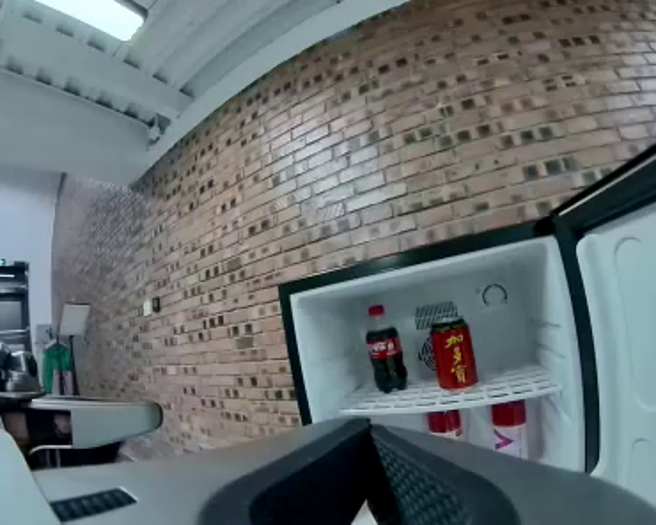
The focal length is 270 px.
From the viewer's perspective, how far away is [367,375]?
54.1 cm

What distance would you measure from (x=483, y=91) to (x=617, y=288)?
36.12 inches

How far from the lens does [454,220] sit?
0.776 metres

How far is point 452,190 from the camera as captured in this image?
30.98 inches

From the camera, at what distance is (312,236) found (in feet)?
3.440

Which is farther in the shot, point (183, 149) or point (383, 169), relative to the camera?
point (183, 149)

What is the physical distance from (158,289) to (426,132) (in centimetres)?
175.8

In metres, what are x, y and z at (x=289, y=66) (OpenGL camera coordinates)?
(-0.224, 0.996, -1.238)

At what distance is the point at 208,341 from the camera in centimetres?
134.0

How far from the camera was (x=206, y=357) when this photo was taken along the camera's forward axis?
134.1 cm

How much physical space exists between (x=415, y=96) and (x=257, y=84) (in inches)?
35.85

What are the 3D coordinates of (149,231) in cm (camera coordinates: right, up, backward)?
(-126.1, 23.2, -178.7)

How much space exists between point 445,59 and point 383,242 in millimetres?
752

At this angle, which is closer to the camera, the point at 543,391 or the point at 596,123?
the point at 543,391

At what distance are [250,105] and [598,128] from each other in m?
1.531

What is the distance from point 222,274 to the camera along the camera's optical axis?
4.301ft

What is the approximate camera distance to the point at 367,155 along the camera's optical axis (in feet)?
3.146

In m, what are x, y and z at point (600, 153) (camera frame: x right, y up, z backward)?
(0.813, 0.368, -0.546)

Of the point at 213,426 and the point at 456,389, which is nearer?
the point at 456,389

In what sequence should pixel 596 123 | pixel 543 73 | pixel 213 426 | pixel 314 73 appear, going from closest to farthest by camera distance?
1. pixel 596 123
2. pixel 543 73
3. pixel 314 73
4. pixel 213 426

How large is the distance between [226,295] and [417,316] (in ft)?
3.360

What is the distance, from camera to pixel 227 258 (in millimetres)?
1300

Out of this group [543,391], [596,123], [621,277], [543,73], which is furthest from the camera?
[543,73]
